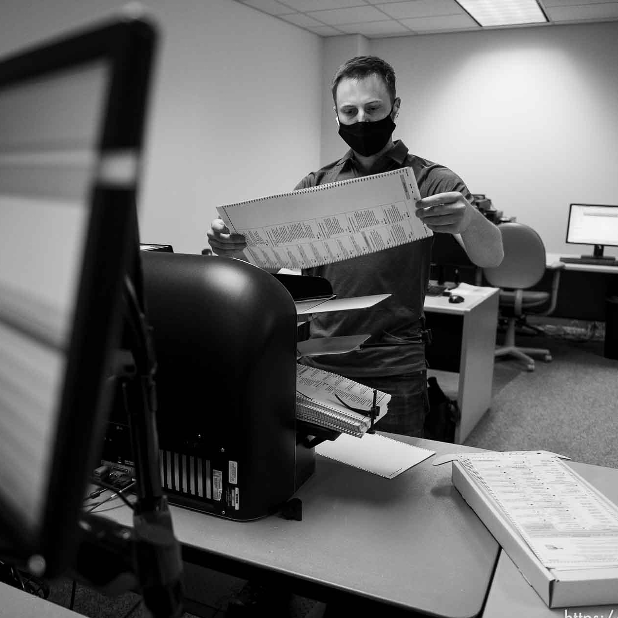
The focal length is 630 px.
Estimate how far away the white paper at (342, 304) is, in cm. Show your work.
Endpoints: (295, 306), (386, 299)
True size: about 16.4 cm
Size in the image = sqrt((386 - 295)^2 + (306 - 299)^2) = 91 px
Depth = focal length * true size / size in the image = 630 * 16.4 / 91 = 113.5 cm
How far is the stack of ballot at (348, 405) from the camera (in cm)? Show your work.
Endpoints: (295, 386), (386, 413)
True size: about 16.5 cm
Size in the image = sqrt((386 - 295)^2 + (413 - 386)^2) = 95 px
Depth = focal length * true size / size in the image = 630 * 16.5 / 95 = 109.4 cm
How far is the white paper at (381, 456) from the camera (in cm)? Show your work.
Endpoints: (314, 448), (434, 454)
True size: about 24.5 cm
Size in the image = sqrt((434 - 314)^2 + (454 - 448)^2) = 120 px
Depth = focal length * true size / size in the image = 630 * 24.5 / 120 = 128.6 cm
